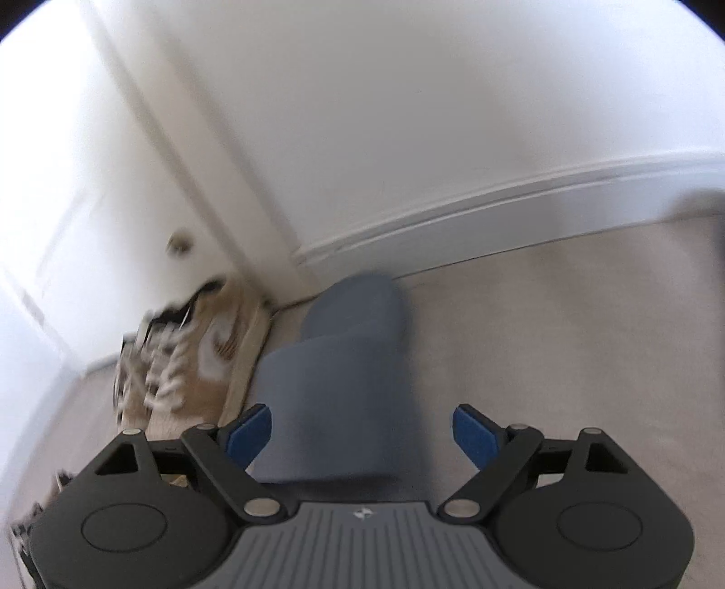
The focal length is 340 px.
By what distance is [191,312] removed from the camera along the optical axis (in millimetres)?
331

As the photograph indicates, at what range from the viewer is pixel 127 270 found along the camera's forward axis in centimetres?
42.0

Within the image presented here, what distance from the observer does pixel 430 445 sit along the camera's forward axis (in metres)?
0.227

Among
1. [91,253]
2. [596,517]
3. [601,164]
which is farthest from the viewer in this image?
[91,253]

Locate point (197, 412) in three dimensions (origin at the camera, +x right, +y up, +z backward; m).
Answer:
(-0.165, -0.090, -0.284)

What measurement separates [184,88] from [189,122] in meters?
0.039

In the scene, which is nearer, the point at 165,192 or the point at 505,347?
the point at 505,347

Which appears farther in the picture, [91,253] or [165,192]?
[91,253]

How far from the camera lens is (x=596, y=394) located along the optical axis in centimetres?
19.0

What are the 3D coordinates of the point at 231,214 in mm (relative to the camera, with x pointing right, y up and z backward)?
(-152, 115, -338)

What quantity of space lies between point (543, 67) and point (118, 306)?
69.8 centimetres

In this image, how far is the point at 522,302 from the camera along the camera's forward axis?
28.2 cm

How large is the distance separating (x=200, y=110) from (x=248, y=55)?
77mm

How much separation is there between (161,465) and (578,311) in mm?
292

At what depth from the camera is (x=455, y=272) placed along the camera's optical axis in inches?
13.47

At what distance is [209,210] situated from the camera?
33.7 centimetres

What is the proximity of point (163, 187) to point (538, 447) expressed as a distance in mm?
422

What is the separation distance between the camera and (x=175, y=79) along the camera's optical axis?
23.5 centimetres

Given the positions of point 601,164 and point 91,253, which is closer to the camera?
point 601,164

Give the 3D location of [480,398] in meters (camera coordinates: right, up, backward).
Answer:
(0.083, -0.060, -0.237)

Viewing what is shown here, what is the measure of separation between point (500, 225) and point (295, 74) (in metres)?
0.241

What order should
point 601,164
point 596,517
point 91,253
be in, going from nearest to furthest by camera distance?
point 596,517, point 601,164, point 91,253

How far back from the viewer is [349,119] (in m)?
0.262
